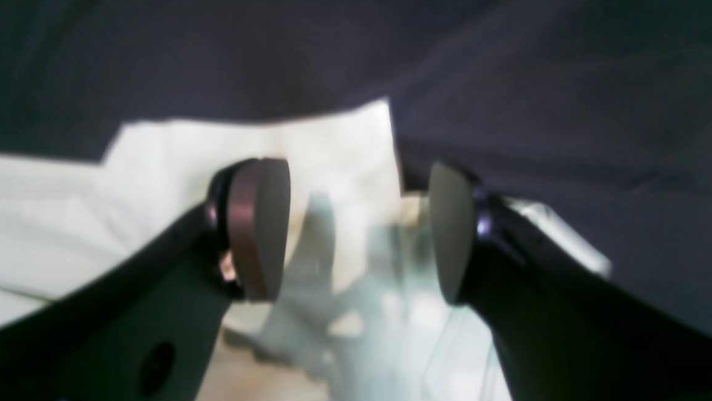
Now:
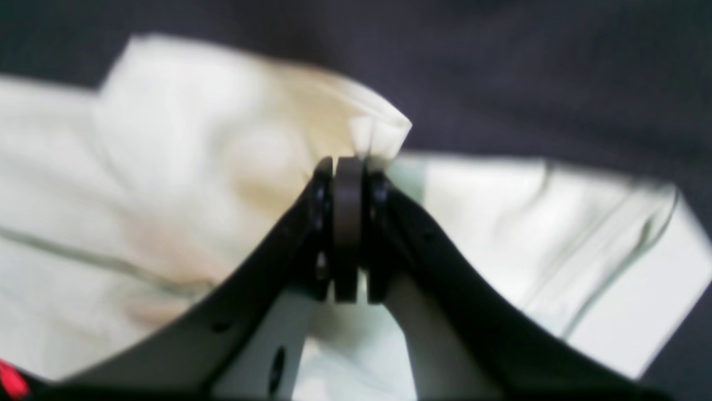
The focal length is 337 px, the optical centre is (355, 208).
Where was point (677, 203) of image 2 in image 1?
[550, 218]
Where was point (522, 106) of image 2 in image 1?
[417, 151]
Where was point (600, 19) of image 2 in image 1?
[461, 85]
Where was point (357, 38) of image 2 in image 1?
[288, 114]
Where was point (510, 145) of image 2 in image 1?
[414, 182]
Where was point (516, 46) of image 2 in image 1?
[405, 109]
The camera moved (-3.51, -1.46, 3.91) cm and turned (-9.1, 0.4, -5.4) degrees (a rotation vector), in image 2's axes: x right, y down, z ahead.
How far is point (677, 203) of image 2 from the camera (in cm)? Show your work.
Match in image 1: (550, 218)
Lens distortion: small
With the camera's turn undone = (550, 218) rotated by (9.1, -0.4, 5.4) degrees = (548, 183)
Disparity in x = 548 − 677 = -129 px
Pixels from centre = 548 − 355 = 193 px
Depth = (focal length × move right − pixels from centre × move ahead) ÷ disparity = (337 × (-3.51) − 193 × 3.91) ÷ (-129) = (-1182.87 − 754.63) ÷ (-129) = -1937.5 ÷ (-129) = 15.0 cm
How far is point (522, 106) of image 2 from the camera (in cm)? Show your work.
Match in image 1: (417, 151)
Lens distortion: small
With the camera's turn undone = (417, 151) rotated by (9.1, -0.4, 5.4) degrees = (425, 100)
Disparity in x = 425 − 522 = -97 px
Pixels from centre = 425 − 355 = 70 px
Depth = (focal length × move right − pixels from centre × move ahead) ÷ disparity = (337 × (-3.51) − 70 × 3.91) ÷ (-97) = (-1182.87 − 273.7) ÷ (-97) = -1456.57 ÷ (-97) = 15.0 cm
